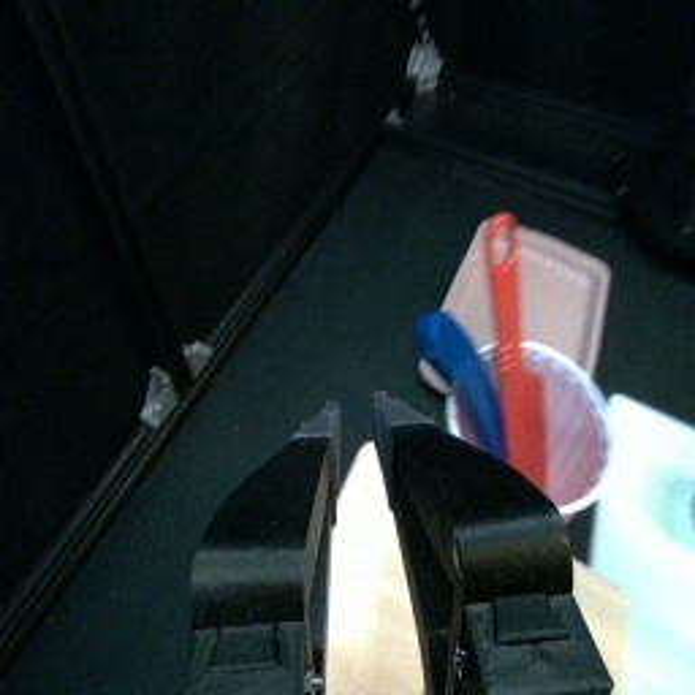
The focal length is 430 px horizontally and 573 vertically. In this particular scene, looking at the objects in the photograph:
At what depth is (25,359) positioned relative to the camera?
0.31 meters

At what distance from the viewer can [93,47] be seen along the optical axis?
0.929 ft

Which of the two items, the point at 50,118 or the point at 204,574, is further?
the point at 50,118

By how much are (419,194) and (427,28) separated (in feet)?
0.78

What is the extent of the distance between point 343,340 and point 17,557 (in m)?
0.32

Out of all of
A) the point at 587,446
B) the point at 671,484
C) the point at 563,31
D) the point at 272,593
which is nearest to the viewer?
the point at 272,593

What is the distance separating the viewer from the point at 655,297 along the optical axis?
48.0 centimetres

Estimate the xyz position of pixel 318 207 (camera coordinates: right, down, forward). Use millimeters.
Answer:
(-41, -144, 559)

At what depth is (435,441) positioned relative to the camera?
0.10 meters

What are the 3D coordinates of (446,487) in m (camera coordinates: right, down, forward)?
(0.019, 0.020, 0.085)

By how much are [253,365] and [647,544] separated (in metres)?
0.37

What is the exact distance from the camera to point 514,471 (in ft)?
0.29

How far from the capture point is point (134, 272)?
35.7cm

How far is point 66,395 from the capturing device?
0.34m

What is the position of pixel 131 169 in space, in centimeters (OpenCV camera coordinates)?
(-17.3, -10.9, 33.2)

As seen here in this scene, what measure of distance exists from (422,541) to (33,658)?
349 millimetres

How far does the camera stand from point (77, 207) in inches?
12.19

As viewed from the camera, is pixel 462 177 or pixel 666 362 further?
pixel 462 177

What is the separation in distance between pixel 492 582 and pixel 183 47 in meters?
0.38

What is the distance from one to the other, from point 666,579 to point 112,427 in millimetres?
474

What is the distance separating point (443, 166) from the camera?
633 mm

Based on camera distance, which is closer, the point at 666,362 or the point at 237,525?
the point at 237,525

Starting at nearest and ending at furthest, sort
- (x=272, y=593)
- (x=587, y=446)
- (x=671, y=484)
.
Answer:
(x=272, y=593)
(x=587, y=446)
(x=671, y=484)
